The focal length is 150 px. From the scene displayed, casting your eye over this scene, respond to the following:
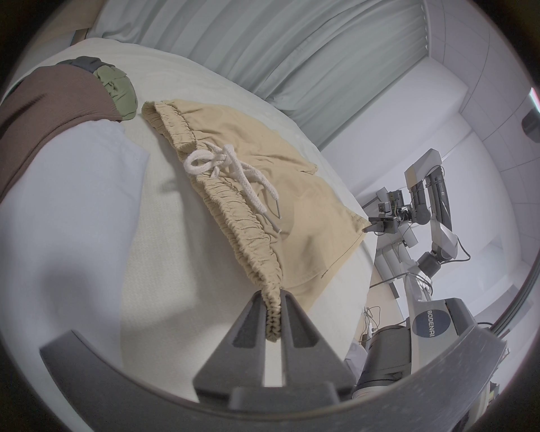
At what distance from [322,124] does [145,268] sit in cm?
217.7

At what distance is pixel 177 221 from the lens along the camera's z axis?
0.387 ft

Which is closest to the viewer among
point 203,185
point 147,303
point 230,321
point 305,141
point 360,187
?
point 147,303

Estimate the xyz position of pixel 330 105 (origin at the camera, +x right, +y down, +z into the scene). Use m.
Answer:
(0.729, -1.334, 1.407)

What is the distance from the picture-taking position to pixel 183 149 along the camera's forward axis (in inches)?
5.22

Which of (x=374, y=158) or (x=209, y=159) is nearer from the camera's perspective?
(x=209, y=159)

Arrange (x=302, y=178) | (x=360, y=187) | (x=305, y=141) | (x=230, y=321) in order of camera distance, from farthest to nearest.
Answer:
(x=360, y=187) > (x=305, y=141) > (x=302, y=178) > (x=230, y=321)

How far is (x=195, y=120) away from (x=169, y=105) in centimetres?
4.5

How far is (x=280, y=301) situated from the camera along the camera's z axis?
7.5cm

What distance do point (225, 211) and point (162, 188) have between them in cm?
8.0

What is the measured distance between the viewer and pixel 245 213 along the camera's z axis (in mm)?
114

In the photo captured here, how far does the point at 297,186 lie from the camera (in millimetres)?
284

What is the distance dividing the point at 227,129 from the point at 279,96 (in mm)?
1345

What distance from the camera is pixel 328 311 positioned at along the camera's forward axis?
0.175m

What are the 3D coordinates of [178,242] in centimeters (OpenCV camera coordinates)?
(-7.6, 2.2, 10.8)

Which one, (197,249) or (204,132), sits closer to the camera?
(197,249)

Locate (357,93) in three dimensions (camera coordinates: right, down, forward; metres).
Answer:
(1.078, -1.523, 1.297)

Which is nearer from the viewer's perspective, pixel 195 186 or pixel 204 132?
pixel 195 186

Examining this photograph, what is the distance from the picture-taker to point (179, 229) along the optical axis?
0.115m

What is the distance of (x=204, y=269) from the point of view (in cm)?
11.0

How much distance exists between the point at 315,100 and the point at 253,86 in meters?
0.736

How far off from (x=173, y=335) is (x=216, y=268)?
0.062 m

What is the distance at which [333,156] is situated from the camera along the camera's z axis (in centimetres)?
202.1
